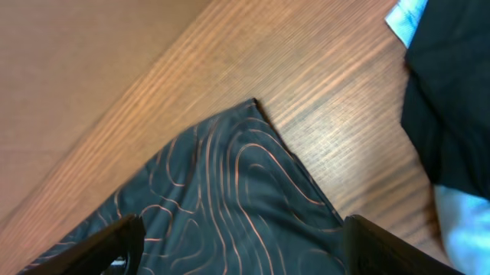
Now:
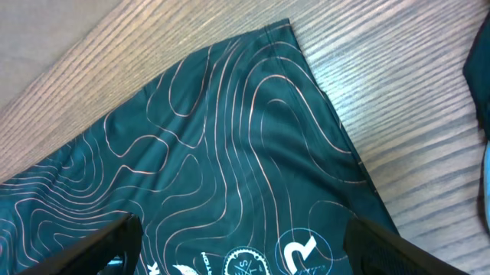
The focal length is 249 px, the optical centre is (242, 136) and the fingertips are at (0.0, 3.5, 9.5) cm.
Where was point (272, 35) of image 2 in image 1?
[243, 113]
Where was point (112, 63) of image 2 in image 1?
[119, 145]
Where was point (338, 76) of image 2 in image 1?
[303, 138]
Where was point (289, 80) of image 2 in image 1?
[263, 147]
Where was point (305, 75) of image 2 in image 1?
[275, 141]
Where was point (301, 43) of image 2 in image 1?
[269, 115]
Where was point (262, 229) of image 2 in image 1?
out of view
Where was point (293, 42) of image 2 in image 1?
[260, 117]
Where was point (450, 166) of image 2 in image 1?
[409, 207]
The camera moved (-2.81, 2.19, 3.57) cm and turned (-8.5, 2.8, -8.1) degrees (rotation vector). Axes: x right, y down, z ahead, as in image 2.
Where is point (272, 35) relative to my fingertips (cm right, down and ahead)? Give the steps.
In image 1: (243, 113)
Lens distortion: small
Without the rotation = (243, 113) rotated by (8.5, -2.8, 8.1) degrees = (237, 75)
Parallax in y = 75 - 35 = 40 px
Pixels from centre = 75 - 136 = -61 px
Depth = (focal length * move down - pixels from centre * move ahead) / parallax = (249 * 2.19 - (-61) * 3.57) / 40 = (545.31 - (-217.77)) / 40 = 763.08 / 40 = 19.1 cm
Right of the camera = (x - centre x) * depth / focal length = (272 - 242) * 19.1 / 249 = 2.3 cm
Down from the camera = (y - centre y) * depth / focal length = (35 - 136) * 19.1 / 249 = -7.7 cm
From the fingertips = (right, down, depth) - fingertips = (2.3, -7.7, 19.1) - (0.0, 3.5, 9.5) = (2.3, -11.2, 9.6) cm
Between the fingers? no
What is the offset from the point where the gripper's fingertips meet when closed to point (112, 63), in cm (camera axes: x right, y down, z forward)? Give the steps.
In image 1: (119, 145)
Lens distortion: small
Without the rotation = (119, 145) rotated by (8.5, -2.8, 8.1) degrees = (105, 89)
Parallax in y = 89 - 63 = 26 px
Pixels from centre = 89 - 136 = -47 px
Depth = (focal length * move down - pixels from centre * move ahead) / parallax = (249 * 2.19 - (-47) * 3.57) / 26 = (545.31 - (-167.79)) / 26 = 713.1 / 26 = 27.4 cm
Right of the camera = (x - centre x) * depth / focal length = (112 - 242) * 27.4 / 249 = -14.3 cm
Down from the camera = (y - centre y) * depth / focal length = (63 - 136) * 27.4 / 249 = -8.0 cm
From the fingertips = (right, down, depth) - fingertips = (-14.3, -8.0, 27.4) - (0.0, 3.5, 9.5) = (-14.3, -11.5, 17.9) cm
Between the fingers? no
